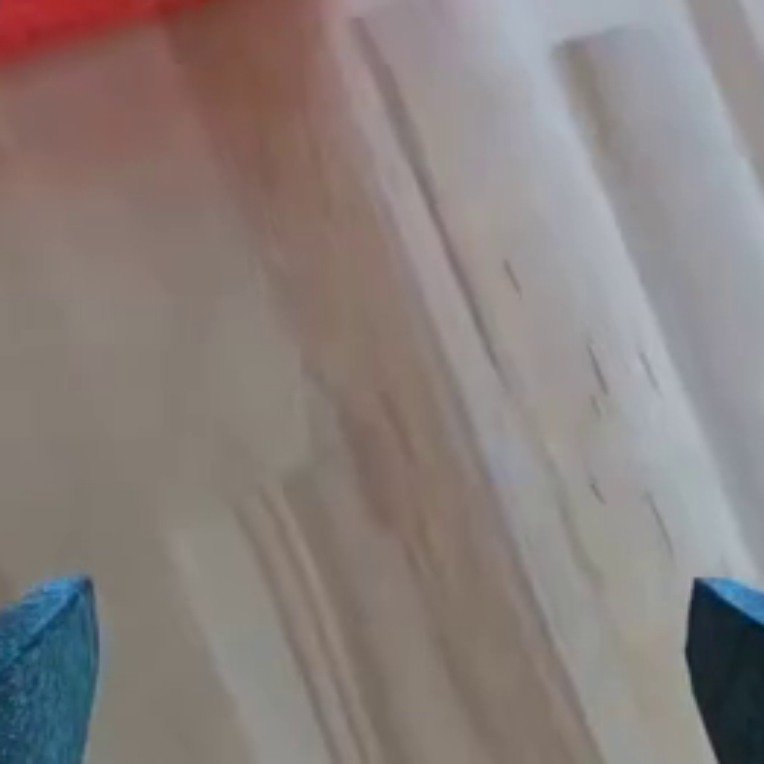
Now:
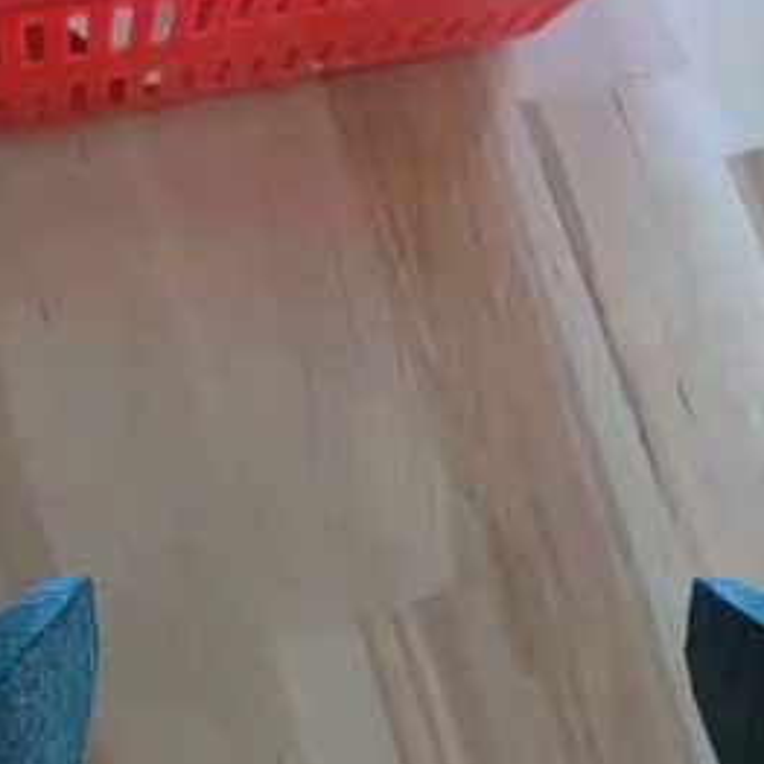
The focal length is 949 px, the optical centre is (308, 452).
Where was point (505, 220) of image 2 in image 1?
[342, 131]
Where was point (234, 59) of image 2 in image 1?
[69, 15]
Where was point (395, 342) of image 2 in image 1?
[247, 256]
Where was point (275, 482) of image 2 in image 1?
[151, 390]
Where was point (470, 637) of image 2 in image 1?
[331, 505]
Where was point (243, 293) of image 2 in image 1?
[107, 225]
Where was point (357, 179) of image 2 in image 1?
[202, 107]
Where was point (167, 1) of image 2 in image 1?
out of view
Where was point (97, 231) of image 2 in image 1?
out of view
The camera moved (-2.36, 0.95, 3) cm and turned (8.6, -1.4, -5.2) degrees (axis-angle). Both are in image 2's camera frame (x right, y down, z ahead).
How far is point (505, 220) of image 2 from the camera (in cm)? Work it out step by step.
In image 1: (342, 131)
Lens distortion: small
Corrected for the turn = (342, 131) rotated by (-8.6, 1.4, 5.2) degrees = (385, 288)
Disparity in x = 385 - 505 = -120 px
Pixels from centre = 385 - 308 = 77 px
Depth = (focal length * move right - pixels from centre * move ahead) / disparity = (949 * (-2.36) - 77 * 3) / (-120) = (-2239.64 - 231) / (-120) = -2470.64 / (-120) = 20.6 cm
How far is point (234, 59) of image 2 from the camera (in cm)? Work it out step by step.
In image 1: (69, 15)
Lens distortion: small
Corrected for the turn = (69, 15) rotated by (-8.6, 1.4, 5.2) degrees = (138, 162)
Disparity in y = 162 - 59 = 103 px
Pixels from centre = 162 - 452 = -290 px
Depth = (focal length * move down - pixels from centre * move ahead) / disparity = (949 * 0.95 - (-290) * 3) / 103 = (901.55 - (-870)) / 103 = 1771.55 / 103 = 17.2 cm
